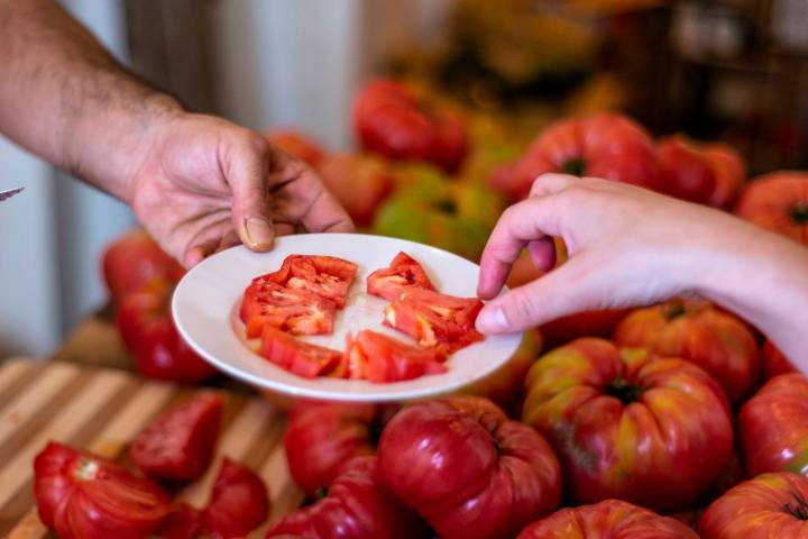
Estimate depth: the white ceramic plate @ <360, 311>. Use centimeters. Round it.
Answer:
70
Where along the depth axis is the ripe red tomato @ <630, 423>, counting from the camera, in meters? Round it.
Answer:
0.71
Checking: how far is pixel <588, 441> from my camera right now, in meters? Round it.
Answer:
0.71
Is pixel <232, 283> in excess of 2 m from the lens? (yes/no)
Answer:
no
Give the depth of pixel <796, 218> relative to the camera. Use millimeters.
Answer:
907
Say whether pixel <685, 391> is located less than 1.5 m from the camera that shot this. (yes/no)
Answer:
yes
